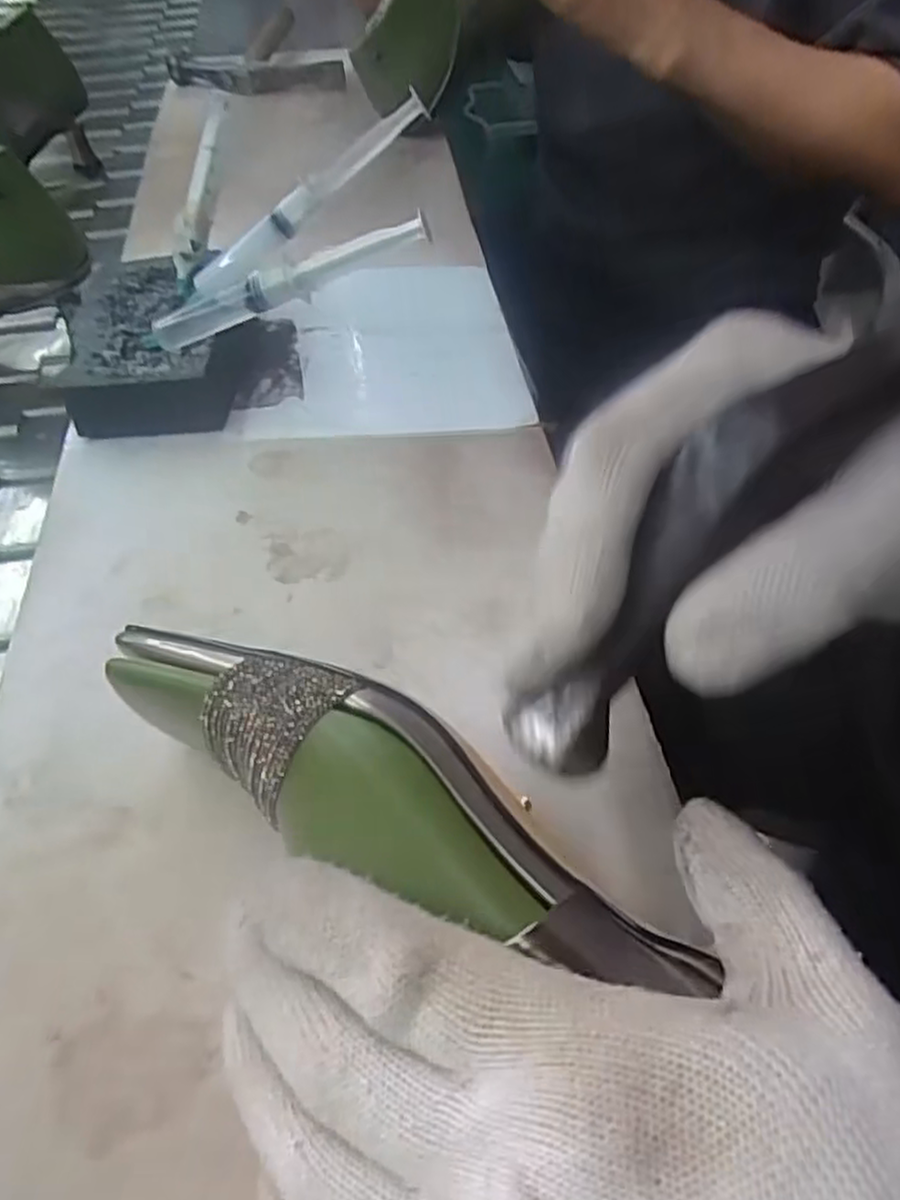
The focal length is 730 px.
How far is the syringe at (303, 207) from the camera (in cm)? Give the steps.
Edge pixels: (187, 305), (422, 101)
True size ≈ 15.7 cm
Size in pixels = sqrt((422 - 187)^2 + (305 - 101)^2) = 311 px
Distance = focal length * true size / size in pixels = 730 * 15.7 / 311 = 36.9 cm
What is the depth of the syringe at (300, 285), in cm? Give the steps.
Edge pixels: (148, 341), (426, 221)
True size ≈ 14.9 cm
Size in pixels = sqrt((426 - 148)^2 + (341 - 221)^2) = 303 px
Distance = focal length * true size / size in pixels = 730 * 14.9 / 303 = 35.9 cm
